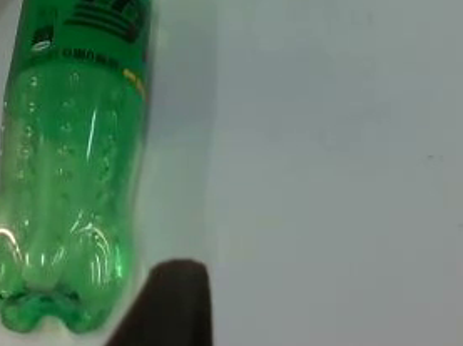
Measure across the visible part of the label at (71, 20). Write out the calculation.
True span: about 5.7 cm
Edges: (22, 12), (147, 34)
Span in the image = sqrt((147 - 22)^2 + (34 - 12)^2) = 127 px
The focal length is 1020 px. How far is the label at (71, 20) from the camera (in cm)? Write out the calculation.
Depth = focal length * true span / span in the image = 1020 * 5.7 / 127 = 45.8 cm
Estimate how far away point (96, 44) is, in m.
0.440
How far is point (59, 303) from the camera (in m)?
0.400
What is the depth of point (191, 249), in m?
0.437
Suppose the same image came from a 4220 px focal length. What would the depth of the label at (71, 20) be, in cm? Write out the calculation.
Depth = focal length * true span / span in the image = 4220 * 5.7 / 127 = 189.4 cm
